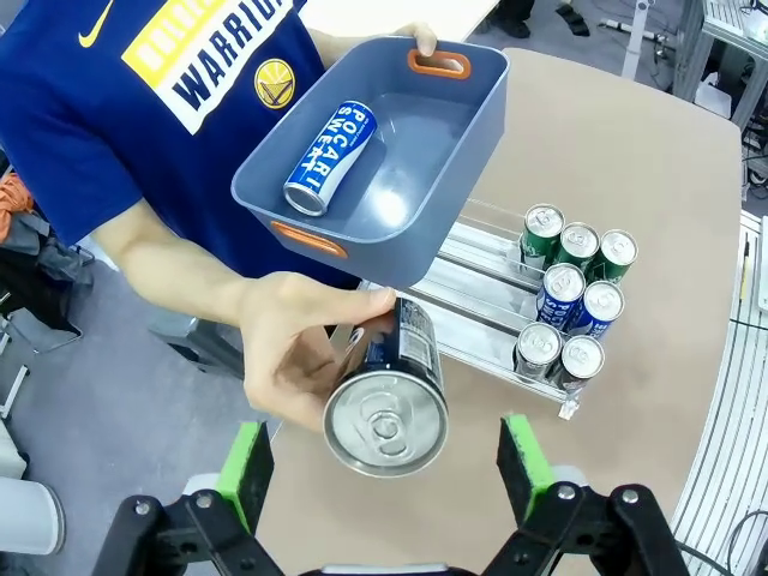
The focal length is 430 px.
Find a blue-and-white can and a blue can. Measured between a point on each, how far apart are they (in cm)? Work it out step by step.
Blue-and-white can: pixel (601, 305), depth ≈ 47.1 cm
Blue can: pixel (310, 186), depth ≈ 41.3 cm
Offset across the image ≈ 35.2 cm
Depth offset = 47.1 - 41.3 = 5.8 cm
Total distance = sqrt(offset across the image^2 + depth offset^2) = sqrt(35.2^2 + 5.8^2) = 35.7 cm
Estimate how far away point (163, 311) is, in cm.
135.2
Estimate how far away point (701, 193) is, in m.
0.647
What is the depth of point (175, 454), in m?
1.549
